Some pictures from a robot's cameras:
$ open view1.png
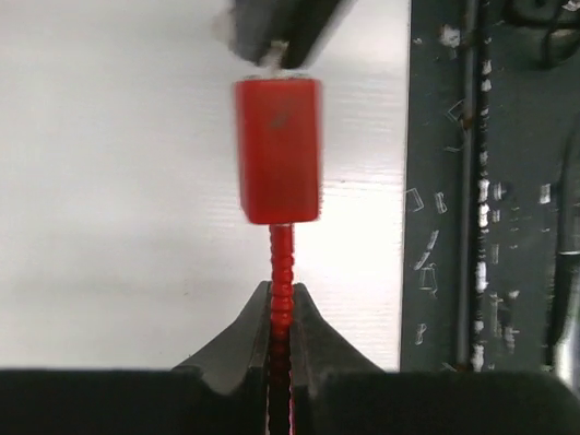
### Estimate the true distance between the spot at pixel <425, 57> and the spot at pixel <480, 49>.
About 3 centimetres apart.

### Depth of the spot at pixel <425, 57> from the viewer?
Approximately 26 centimetres.

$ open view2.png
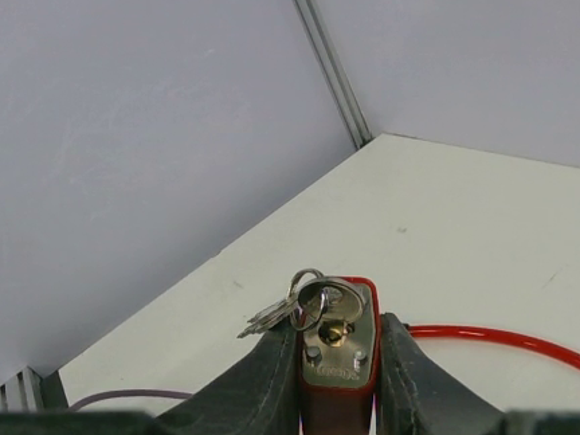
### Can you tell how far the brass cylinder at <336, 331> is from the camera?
I'd estimate 12 centimetres.

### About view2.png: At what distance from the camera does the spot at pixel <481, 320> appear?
It's roughly 53 centimetres from the lens.

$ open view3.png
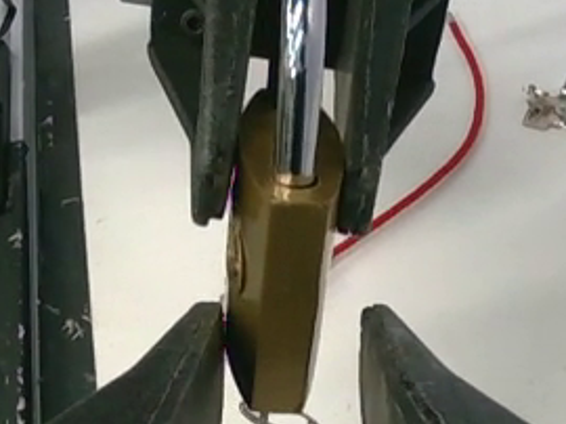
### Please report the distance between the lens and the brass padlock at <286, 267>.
The brass padlock at <286, 267> sits about 13 centimetres away.

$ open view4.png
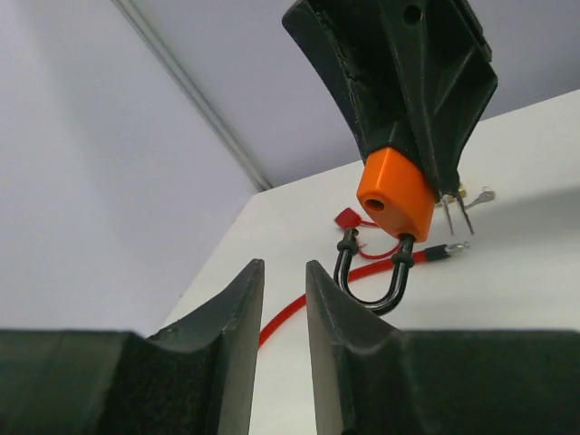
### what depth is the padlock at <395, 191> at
Roughly 15 centimetres.

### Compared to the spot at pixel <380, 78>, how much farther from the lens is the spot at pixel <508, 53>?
Depth difference is 34 centimetres.

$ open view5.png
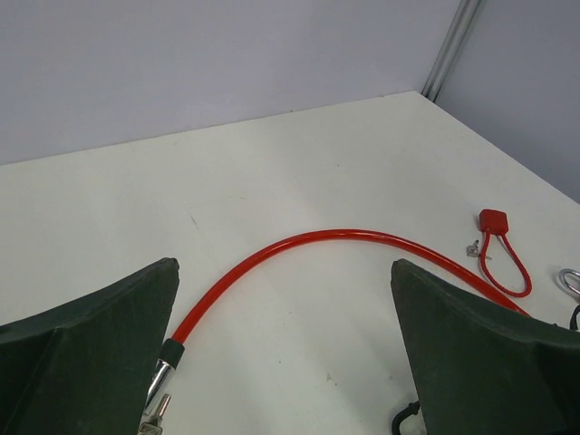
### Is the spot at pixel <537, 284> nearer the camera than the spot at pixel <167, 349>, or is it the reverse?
Should be the spot at pixel <167, 349>.

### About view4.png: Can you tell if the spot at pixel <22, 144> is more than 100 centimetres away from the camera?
No

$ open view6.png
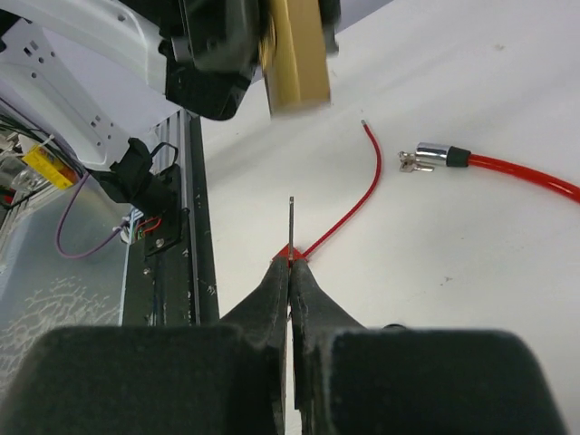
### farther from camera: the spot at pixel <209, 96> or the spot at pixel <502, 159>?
The farther one is the spot at pixel <502, 159>.

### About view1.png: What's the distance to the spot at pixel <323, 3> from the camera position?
The camera is 8 centimetres from the spot at pixel <323, 3>.

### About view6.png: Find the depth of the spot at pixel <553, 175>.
It's about 36 centimetres away.

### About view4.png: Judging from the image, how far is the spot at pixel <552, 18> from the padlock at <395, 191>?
The distance is about 55 centimetres.

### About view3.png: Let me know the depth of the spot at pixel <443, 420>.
I'd estimate 9 centimetres.

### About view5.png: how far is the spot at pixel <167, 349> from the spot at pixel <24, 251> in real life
21 centimetres or so.

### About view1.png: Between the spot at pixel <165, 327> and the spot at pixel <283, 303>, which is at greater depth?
It would be the spot at pixel <165, 327>.

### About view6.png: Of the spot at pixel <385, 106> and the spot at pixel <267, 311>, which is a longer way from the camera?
Looks like the spot at pixel <385, 106>.

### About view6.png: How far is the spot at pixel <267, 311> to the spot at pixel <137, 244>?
They're about 58 centimetres apart.

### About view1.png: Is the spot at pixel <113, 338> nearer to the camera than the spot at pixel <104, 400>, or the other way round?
The spot at pixel <104, 400> is nearer.

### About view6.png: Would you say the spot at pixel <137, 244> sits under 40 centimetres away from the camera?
No

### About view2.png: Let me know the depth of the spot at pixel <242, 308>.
75 centimetres from the camera.

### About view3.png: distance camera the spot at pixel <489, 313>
Somewhere near 43 centimetres.

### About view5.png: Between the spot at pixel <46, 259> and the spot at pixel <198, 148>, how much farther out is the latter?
About 17 centimetres.

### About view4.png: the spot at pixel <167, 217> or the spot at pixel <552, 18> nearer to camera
Should be the spot at pixel <552, 18>.

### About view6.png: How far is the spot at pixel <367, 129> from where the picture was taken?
About 52 centimetres.

